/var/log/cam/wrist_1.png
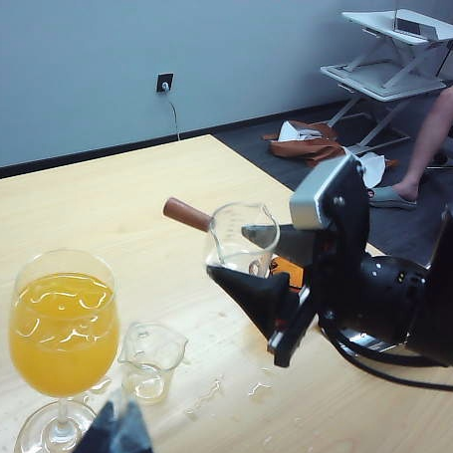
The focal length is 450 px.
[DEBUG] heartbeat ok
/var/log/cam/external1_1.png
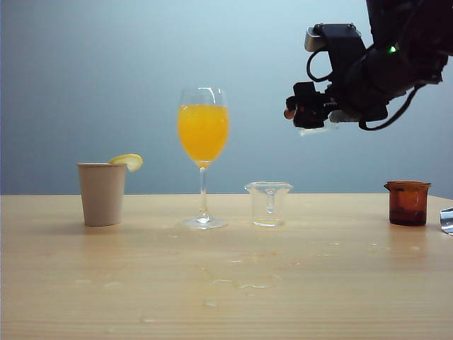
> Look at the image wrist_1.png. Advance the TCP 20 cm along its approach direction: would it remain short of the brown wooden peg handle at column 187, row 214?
Yes.
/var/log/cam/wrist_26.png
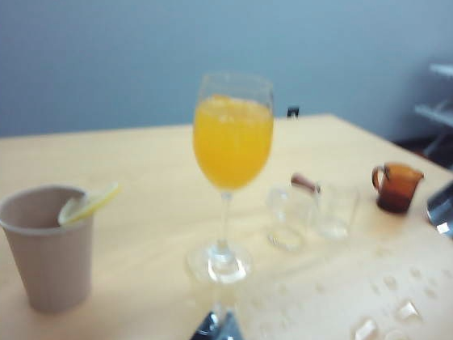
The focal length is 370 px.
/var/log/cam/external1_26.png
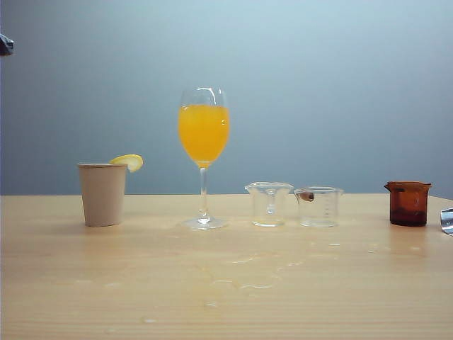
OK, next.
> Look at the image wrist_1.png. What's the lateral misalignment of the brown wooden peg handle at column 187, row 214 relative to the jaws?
Maybe 2.9 cm right.
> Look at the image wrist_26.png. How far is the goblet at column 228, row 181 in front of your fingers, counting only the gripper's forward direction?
I'd say 23.3 cm.
